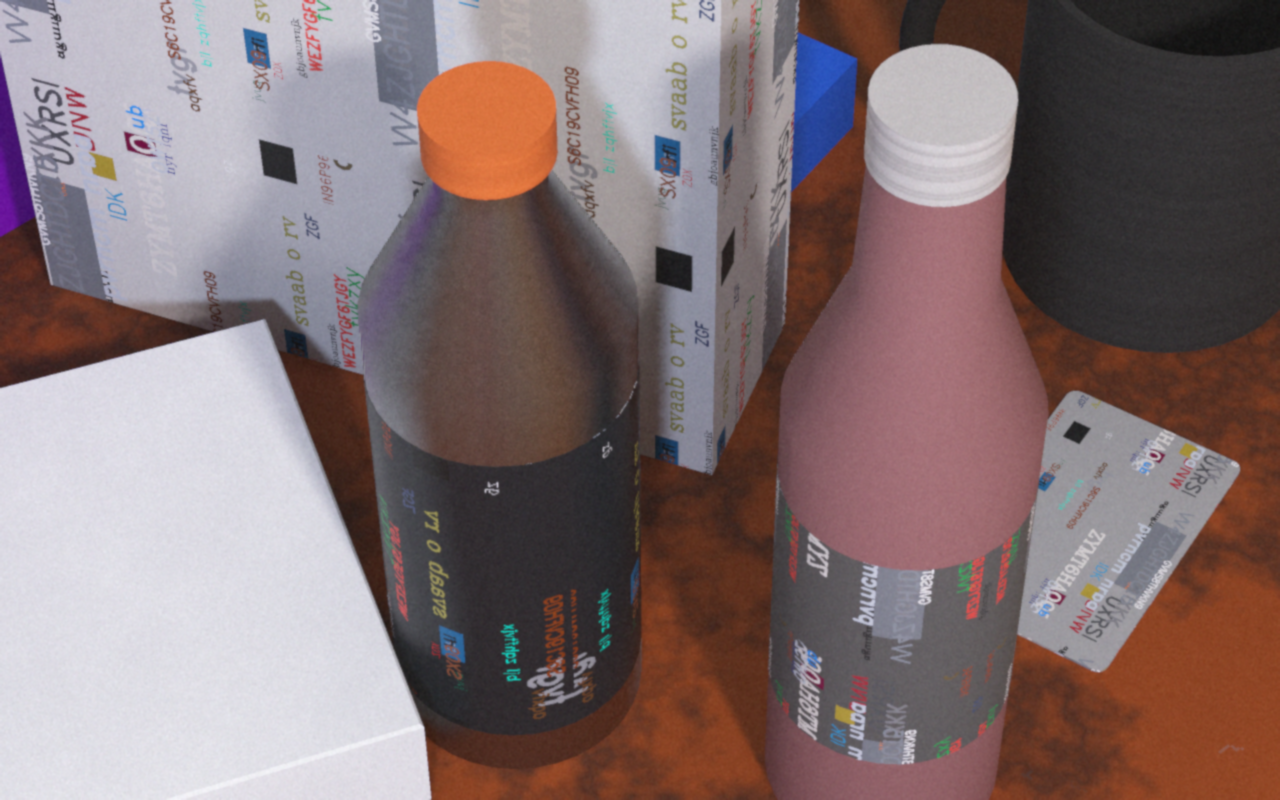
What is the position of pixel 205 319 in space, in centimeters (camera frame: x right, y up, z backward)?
(-12.6, 2.3, -87.8)

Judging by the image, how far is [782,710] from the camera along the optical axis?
74.3 centimetres

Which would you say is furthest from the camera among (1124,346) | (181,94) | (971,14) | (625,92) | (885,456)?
(971,14)

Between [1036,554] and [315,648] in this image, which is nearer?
[315,648]

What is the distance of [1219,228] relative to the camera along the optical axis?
2.745 feet

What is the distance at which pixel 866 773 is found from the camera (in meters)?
0.735

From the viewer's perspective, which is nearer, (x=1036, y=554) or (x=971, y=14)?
(x=1036, y=554)

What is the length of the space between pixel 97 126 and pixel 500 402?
21.3 cm

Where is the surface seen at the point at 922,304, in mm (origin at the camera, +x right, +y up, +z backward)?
(59, 20, -631)

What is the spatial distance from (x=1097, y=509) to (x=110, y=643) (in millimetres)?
271

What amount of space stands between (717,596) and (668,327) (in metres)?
0.074

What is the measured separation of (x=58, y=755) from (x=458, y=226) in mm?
182

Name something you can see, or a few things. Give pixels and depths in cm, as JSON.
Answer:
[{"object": "bottle", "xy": [505, 435], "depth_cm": 68.1}]

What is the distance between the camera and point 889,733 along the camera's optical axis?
2.365ft

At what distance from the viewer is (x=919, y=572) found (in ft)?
2.213

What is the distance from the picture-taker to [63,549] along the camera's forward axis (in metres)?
0.785

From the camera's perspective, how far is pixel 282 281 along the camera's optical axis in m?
0.852

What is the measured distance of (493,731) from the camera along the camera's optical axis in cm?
76.6
